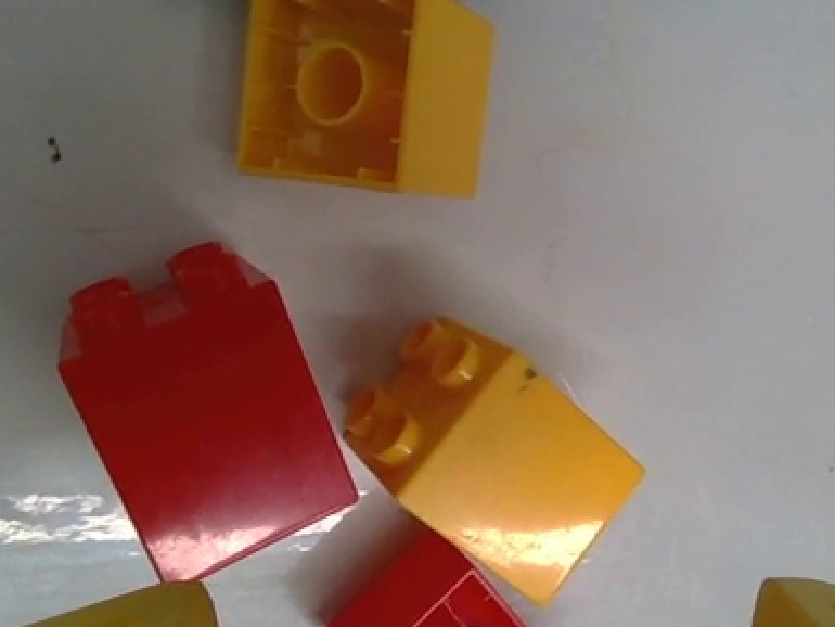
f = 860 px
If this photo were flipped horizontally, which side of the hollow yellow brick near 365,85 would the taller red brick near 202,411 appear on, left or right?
Right
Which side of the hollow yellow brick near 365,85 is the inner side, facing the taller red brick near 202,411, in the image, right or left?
Left
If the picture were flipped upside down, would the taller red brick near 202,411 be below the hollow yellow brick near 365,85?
No
